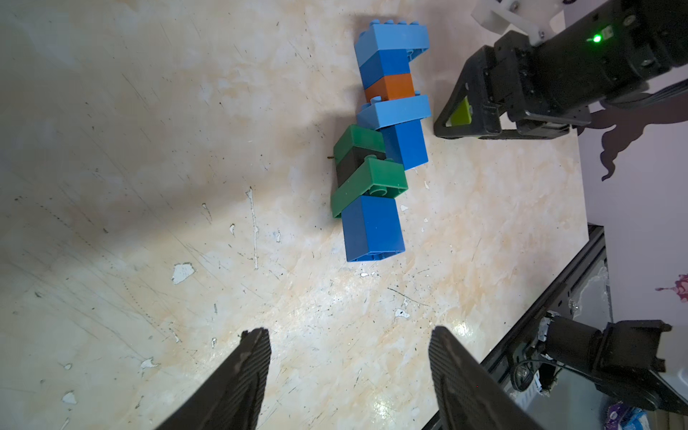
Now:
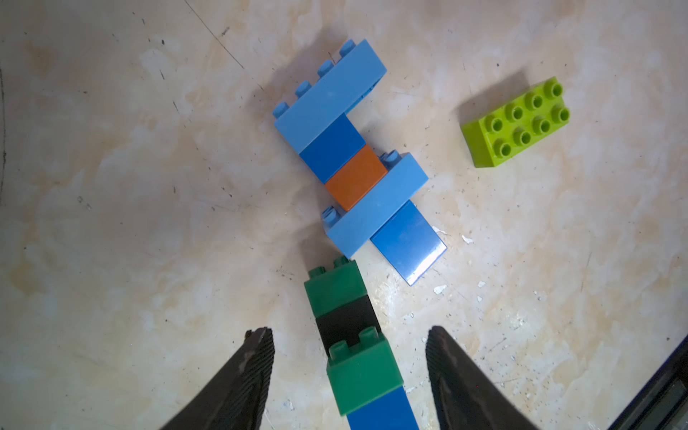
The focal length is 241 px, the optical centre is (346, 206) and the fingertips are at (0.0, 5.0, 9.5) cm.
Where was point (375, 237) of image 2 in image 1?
[398, 125]
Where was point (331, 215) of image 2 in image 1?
[378, 98]
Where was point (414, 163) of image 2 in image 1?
[427, 102]
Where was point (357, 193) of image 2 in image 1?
[396, 94]
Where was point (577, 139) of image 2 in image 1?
[486, 167]
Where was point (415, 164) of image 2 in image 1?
[427, 103]
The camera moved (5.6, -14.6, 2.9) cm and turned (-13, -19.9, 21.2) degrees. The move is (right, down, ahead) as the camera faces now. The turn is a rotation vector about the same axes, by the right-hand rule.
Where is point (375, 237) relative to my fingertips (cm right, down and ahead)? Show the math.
Same point in image 1: (398, 125)
Lens distortion: small
Without the rotation = (398, 125) rotated by (13, 19.9, -21.2) degrees = (452, 6)
Shift in y = 6 - 237 = -231 px
Pixels from centre = 6 - 206 = -200 px
Depth = (focal length * move down - pixels from centre * move ahead) / shift = (241 * (-14.6) - (-200) * 2.9) / (-231) = (-3518.6 - (-580)) / (-231) = -2938.6 / (-231) = 12.7 cm
Right of the camera = (x - centre x) * depth / focal length = (375 - 346) * 12.7 / 241 = 1.5 cm
Down from the camera = (y - centre y) * depth / focal length = (237 - 206) * 12.7 / 241 = 1.6 cm
From the fingertips = (right, down, depth) - fingertips = (1.5, 1.6, 12.7) - (0.0, 5.0, 9.5) = (1.5, -3.4, 3.2) cm
Is that point where the fingertips would close? no
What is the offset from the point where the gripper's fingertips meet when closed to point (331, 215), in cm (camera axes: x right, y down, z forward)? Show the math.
Same point in image 1: (378, 98)
Lens distortion: small
Without the rotation = (378, 98) rotated by (13, 19.9, -21.2) degrees = (416, -13)
Shift in y = -13 - 215 = -228 px
Pixels from centre = -13 - 206 = -219 px
Depth = (focal length * move down - pixels from centre * move ahead) / shift = (241 * (-14.6) - (-219) * 2.9) / (-228) = (-3518.6 - (-635.1)) / (-228) = -2883.5 / (-228) = 12.6 cm
Right of the camera = (x - centre x) * depth / focal length = (331 - 346) * 12.6 / 241 = -0.8 cm
Down from the camera = (y - centre y) * depth / focal length = (215 - 206) * 12.6 / 241 = 0.5 cm
From the fingertips = (right, down, depth) - fingertips = (-0.8, 0.5, 12.6) - (0.0, 5.0, 9.5) = (-0.8, -4.5, 3.1) cm
Is that point where the fingertips would close? no
